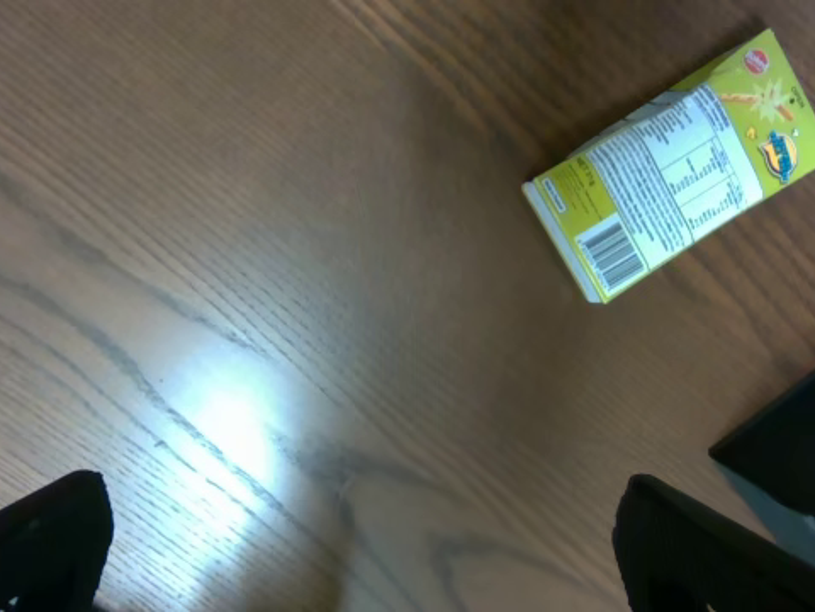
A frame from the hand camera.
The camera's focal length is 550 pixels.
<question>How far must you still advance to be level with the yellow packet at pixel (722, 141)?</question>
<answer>0.225 meters</answer>
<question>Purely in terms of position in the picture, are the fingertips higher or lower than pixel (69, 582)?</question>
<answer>Higher</answer>
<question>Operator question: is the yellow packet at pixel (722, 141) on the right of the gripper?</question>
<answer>Yes</answer>
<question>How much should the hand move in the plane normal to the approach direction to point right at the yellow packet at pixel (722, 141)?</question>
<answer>Right: 0.191 meters / up: 0.024 meters</answer>
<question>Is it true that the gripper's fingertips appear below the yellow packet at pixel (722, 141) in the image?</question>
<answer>Yes</answer>
